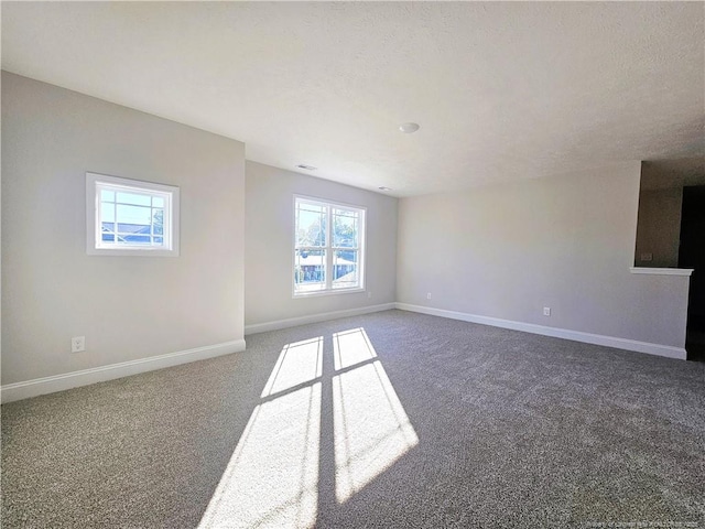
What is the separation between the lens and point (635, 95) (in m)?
2.32

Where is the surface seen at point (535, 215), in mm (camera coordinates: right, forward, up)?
(2942, 4824, 786)

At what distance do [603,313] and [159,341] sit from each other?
5.60 metres

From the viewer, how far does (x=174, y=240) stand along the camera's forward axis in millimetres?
3111

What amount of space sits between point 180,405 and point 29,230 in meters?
1.81

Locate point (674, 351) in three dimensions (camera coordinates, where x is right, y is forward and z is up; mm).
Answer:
(3982, 3717, -1069)

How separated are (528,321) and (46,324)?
589 cm

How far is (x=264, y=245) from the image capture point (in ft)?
14.9

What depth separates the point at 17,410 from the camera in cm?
218

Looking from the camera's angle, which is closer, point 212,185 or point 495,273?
point 212,185

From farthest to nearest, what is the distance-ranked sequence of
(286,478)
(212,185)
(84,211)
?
(212,185), (84,211), (286,478)

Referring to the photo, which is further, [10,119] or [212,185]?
[212,185]

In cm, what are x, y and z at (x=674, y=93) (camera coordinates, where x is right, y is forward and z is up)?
(245, 229, 130)

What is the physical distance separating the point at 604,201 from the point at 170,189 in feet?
18.0

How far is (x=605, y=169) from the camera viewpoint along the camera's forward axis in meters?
4.18

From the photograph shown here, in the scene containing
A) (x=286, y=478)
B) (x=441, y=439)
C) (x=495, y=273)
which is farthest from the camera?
(x=495, y=273)

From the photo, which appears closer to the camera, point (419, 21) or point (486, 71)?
point (419, 21)

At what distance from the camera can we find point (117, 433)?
1.95 metres

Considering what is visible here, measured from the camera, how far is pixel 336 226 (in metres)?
5.62

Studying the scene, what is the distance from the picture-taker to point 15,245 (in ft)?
7.58

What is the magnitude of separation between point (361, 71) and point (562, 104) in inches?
66.9

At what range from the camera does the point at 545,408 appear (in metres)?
2.40

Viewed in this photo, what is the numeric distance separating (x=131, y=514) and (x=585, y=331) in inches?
209
